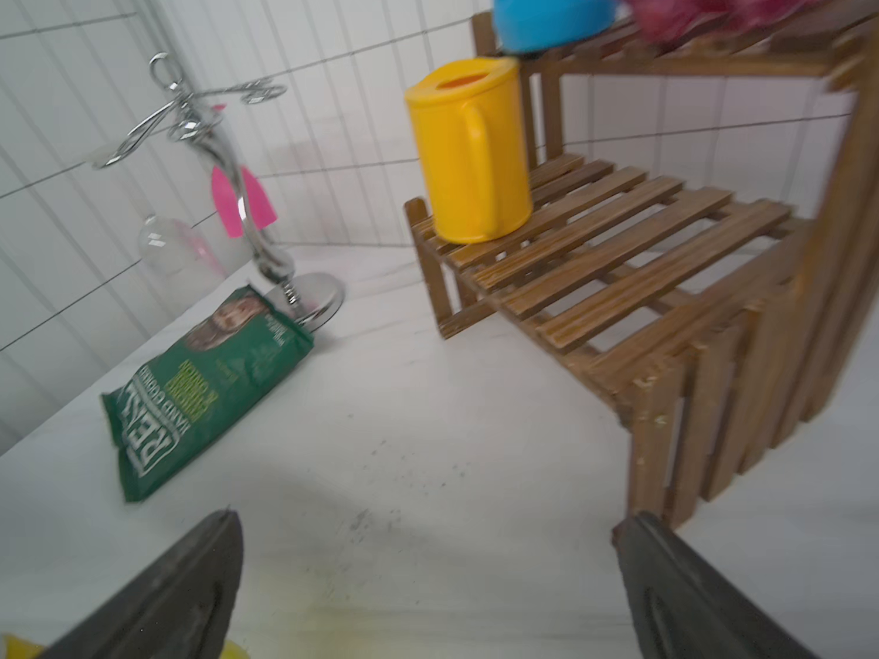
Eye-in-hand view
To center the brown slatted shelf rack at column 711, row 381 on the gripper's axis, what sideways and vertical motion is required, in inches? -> right by 5.7, down by 1.4
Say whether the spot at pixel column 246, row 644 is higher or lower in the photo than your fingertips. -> lower
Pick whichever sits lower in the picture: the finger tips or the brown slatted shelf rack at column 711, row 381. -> the finger tips
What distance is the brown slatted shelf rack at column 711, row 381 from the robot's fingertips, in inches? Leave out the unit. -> 7.2
